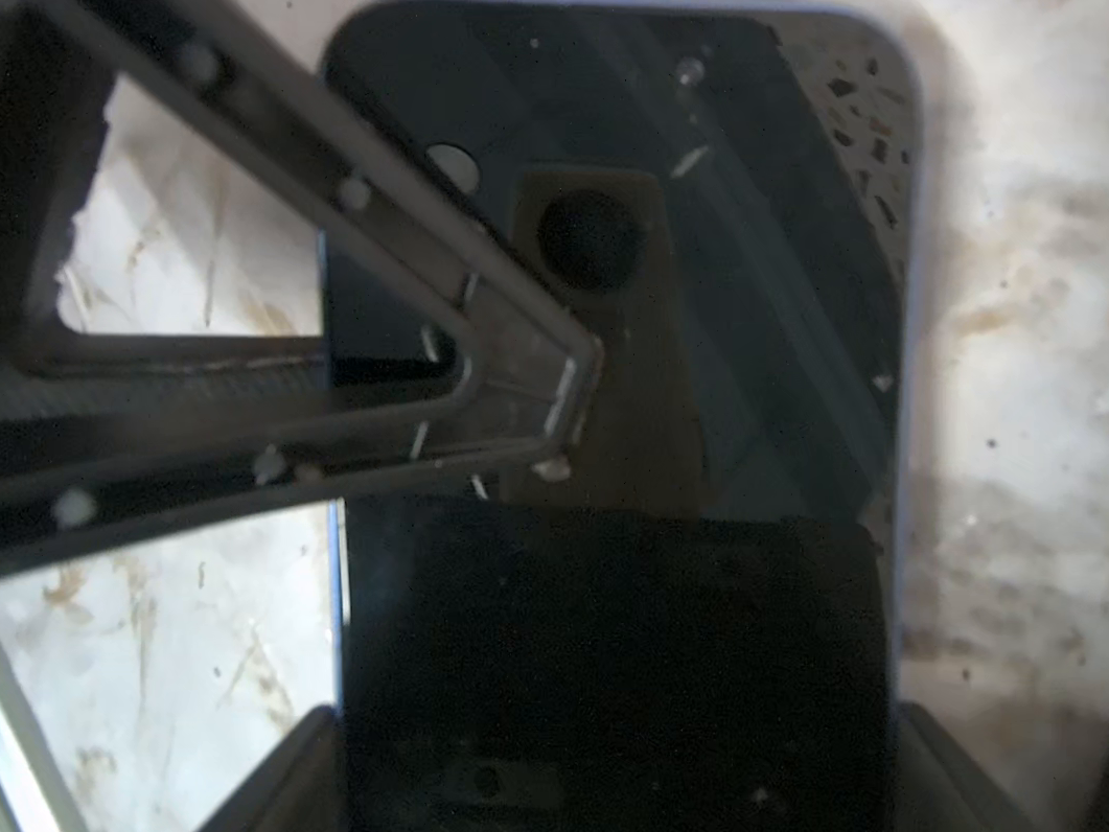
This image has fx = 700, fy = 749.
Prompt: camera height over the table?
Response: The camera is at 4.1in.

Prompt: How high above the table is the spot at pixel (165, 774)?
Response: Its height is 0.0in.

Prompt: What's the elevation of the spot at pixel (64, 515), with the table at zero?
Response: It's 2.3in up.

